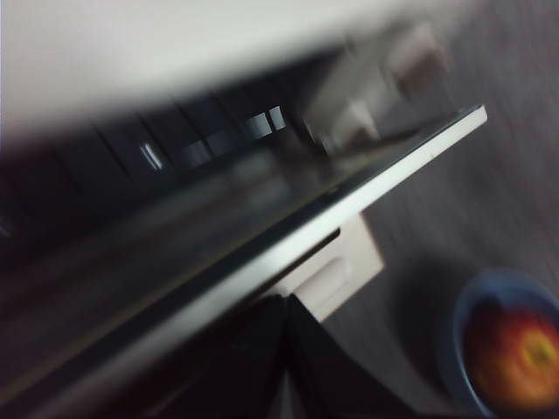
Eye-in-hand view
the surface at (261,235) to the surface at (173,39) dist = 7 cm
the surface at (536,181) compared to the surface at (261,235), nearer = The surface at (261,235)
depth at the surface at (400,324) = 33 cm
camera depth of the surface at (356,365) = 8 cm
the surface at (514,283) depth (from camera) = 32 cm
